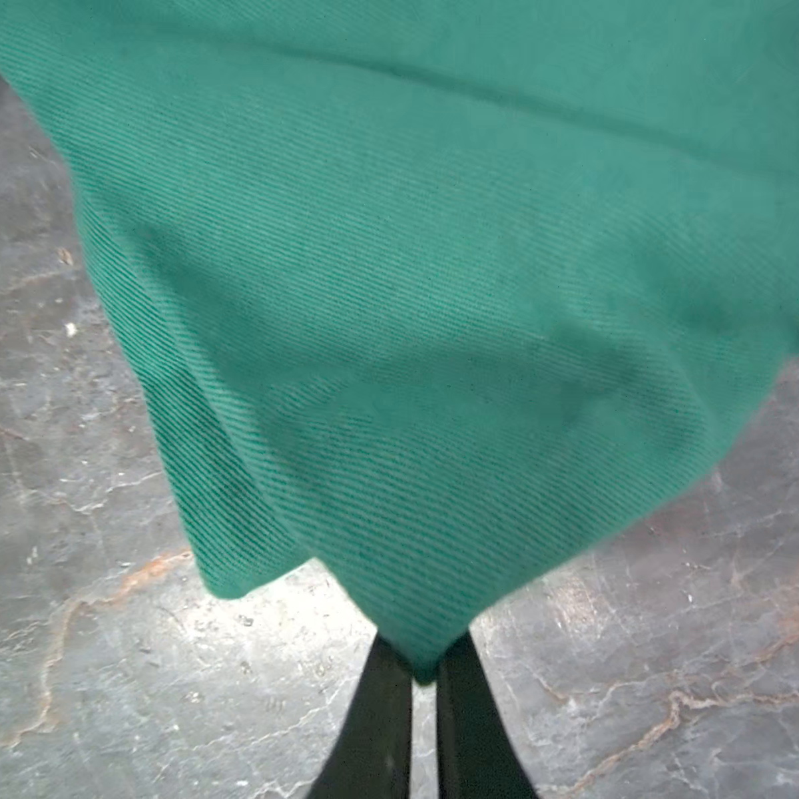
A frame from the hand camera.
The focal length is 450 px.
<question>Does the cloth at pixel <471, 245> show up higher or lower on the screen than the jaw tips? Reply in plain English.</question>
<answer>The cloth at pixel <471, 245> is higher in the picture.</answer>
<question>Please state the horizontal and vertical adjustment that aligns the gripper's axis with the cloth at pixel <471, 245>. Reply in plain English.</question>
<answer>Correction is 0.5 in to the right and 2.5 in up.</answer>
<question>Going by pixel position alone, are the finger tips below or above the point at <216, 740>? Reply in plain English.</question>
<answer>The finger tips appear above the point at <216, 740> in the picture.</answer>
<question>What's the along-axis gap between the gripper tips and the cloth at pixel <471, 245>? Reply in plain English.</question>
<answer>The cloth at pixel <471, 245>: 2.7 in.</answer>
